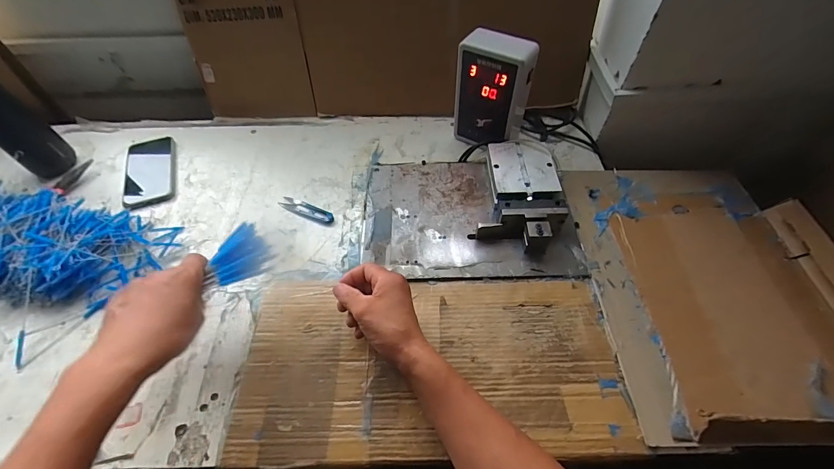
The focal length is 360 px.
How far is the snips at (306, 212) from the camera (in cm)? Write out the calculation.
Opposite edges: (280, 202), (333, 222)
Actual size ≈ 9.3 cm
Size in the image = √((333 − 280)² + (222 − 202)²) = 57 px
Distance = focal length × actual size / size in the image = 360 × 9.3 / 57 = 58.7 cm
